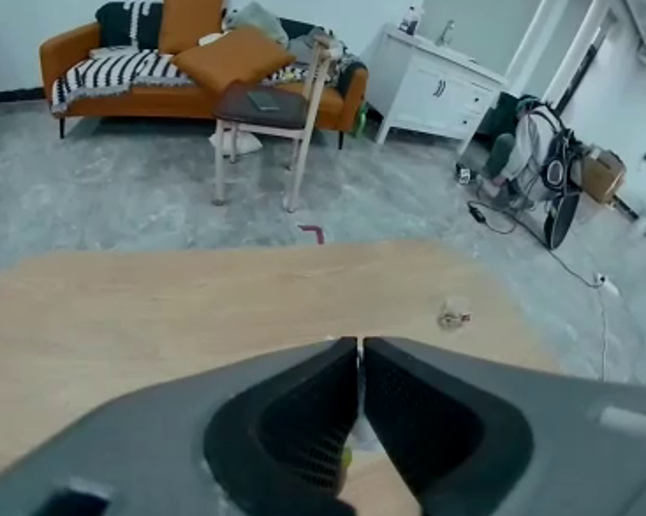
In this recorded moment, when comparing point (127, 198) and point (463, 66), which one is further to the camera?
point (463, 66)

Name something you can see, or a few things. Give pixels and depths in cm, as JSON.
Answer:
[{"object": "trash", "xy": [453, 317], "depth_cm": 42.4}]

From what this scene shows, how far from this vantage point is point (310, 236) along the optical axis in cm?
111.2

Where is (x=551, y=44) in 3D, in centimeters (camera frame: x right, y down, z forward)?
(274.0, -246.8, 183.4)

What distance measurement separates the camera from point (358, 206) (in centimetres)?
130.7

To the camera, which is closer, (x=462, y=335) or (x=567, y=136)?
(x=462, y=335)

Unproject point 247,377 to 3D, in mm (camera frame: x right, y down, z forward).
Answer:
(-24, 38, 83)

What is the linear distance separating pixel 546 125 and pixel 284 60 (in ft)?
5.548

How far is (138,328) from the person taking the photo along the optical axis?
1.042 feet

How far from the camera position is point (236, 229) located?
3.433 ft

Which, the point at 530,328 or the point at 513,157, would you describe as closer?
the point at 530,328

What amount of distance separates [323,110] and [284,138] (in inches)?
13.72

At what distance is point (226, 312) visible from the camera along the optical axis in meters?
0.364

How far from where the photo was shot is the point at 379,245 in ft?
1.667

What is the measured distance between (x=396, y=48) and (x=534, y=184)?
1.356 metres

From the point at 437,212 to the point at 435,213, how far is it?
0.033m

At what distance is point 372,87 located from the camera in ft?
5.866

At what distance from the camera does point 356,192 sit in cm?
137.4
